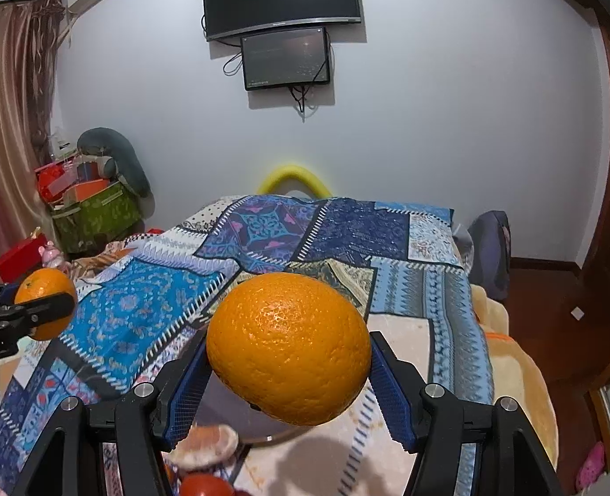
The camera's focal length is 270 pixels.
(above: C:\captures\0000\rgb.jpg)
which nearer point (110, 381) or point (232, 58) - point (110, 381)
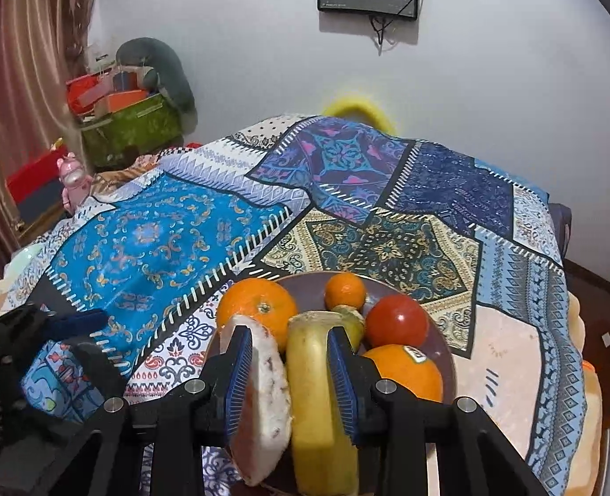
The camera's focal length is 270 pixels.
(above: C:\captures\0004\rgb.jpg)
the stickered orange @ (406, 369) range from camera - 0.14 m
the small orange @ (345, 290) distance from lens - 0.21 m
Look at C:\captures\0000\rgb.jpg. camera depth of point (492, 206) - 1.24 m
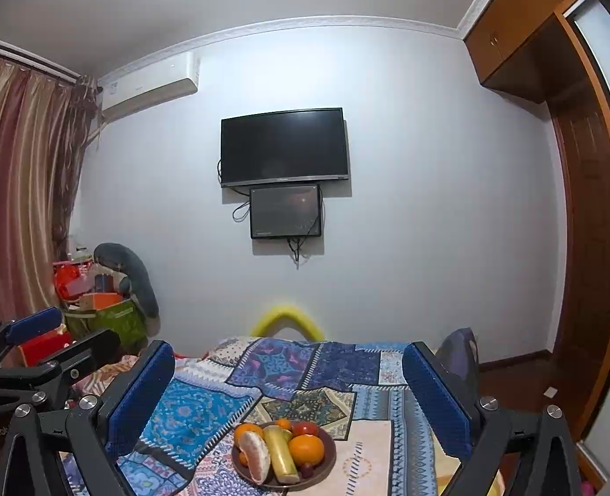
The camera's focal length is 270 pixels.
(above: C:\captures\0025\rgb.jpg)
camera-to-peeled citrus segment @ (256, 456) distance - 0.33 m
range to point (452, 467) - 0.32 m
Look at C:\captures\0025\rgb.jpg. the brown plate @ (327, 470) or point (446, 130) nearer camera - the brown plate @ (327, 470)
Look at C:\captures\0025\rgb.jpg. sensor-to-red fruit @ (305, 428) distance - 0.43 m
